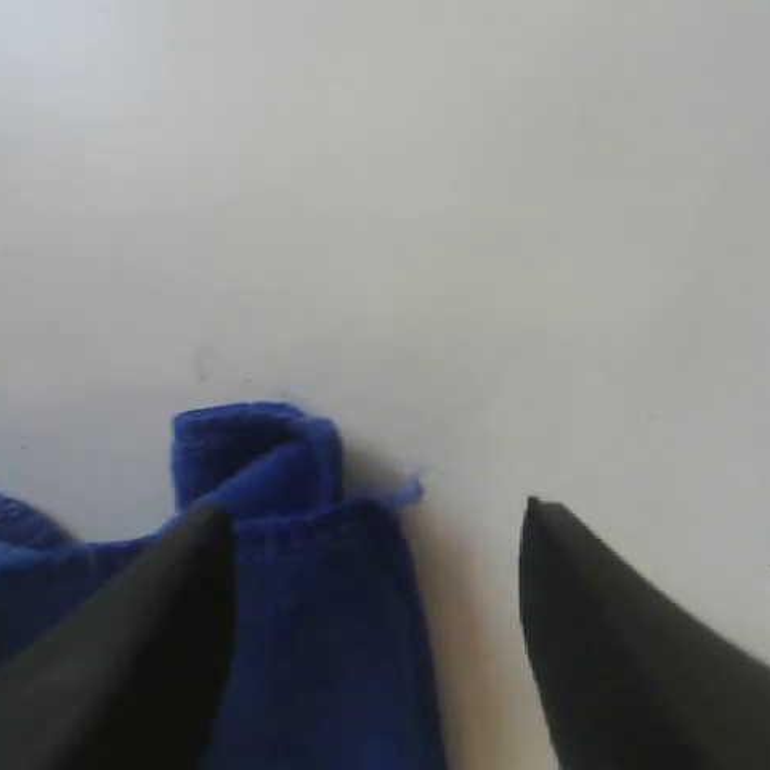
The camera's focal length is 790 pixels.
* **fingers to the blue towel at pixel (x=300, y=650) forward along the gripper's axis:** 2 centimeters
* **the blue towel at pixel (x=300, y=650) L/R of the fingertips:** left
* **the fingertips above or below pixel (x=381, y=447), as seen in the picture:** below
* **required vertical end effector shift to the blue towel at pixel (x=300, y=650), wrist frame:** down by 4 centimeters
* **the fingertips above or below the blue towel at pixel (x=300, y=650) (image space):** above
